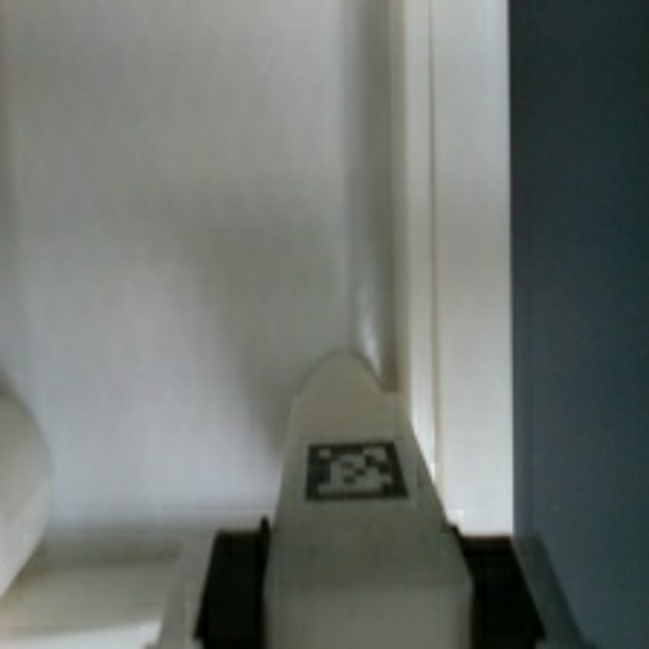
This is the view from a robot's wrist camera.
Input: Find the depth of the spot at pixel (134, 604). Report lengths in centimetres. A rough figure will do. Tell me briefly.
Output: From the viewpoint of this photo, the spot at pixel (134, 604) is 15 cm away.
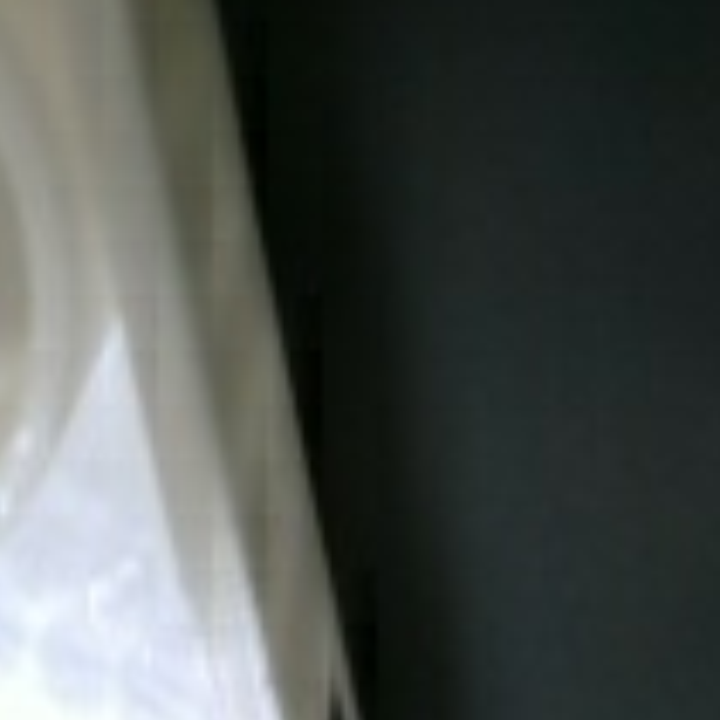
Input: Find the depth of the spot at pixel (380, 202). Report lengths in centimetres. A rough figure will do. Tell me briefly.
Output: From the viewpoint of this photo, the spot at pixel (380, 202) is 13 cm away.
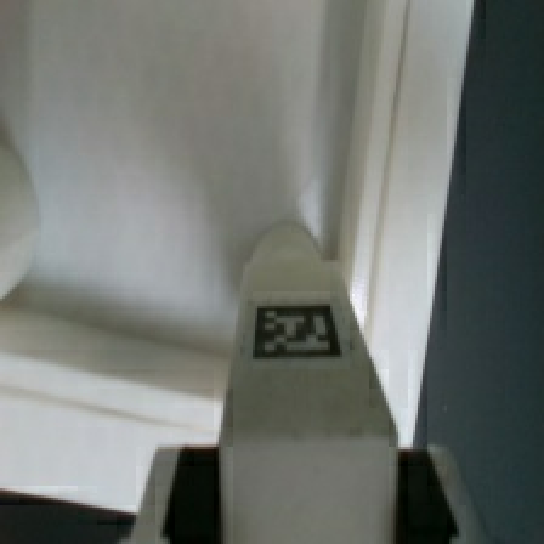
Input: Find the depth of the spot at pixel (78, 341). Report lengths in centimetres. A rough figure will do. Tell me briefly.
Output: From the viewpoint of this photo, the spot at pixel (78, 341) is 14 cm away.
